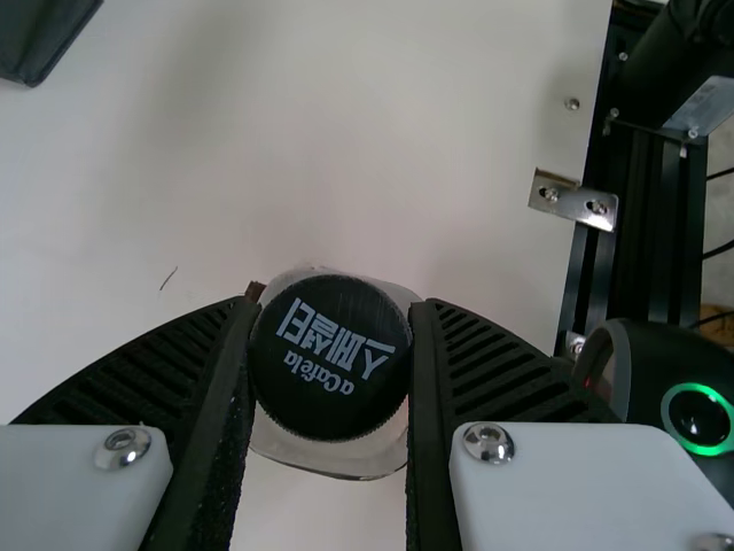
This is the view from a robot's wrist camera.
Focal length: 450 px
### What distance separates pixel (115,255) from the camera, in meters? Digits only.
0.324

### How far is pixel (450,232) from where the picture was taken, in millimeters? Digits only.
342

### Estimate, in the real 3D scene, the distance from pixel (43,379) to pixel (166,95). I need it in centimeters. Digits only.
23.8

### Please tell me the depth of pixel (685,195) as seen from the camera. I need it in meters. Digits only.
0.365

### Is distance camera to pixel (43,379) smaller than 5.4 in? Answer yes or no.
no

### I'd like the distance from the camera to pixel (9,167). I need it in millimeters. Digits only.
345

